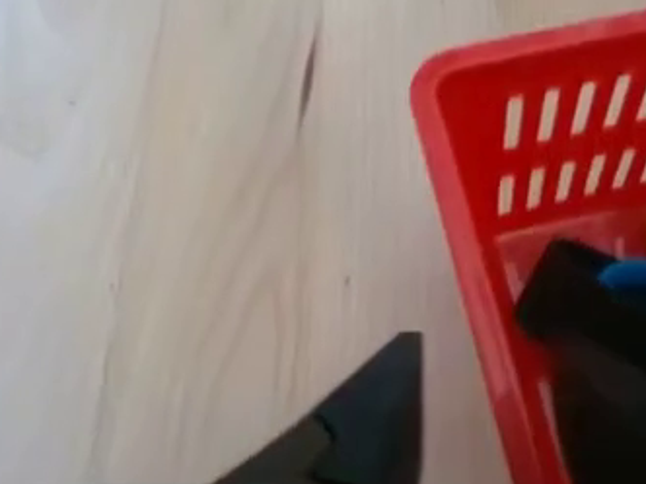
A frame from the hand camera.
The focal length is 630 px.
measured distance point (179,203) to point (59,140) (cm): 3.9
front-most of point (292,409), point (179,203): point (292,409)
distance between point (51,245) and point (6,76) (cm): 5.5
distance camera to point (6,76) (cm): 19.3
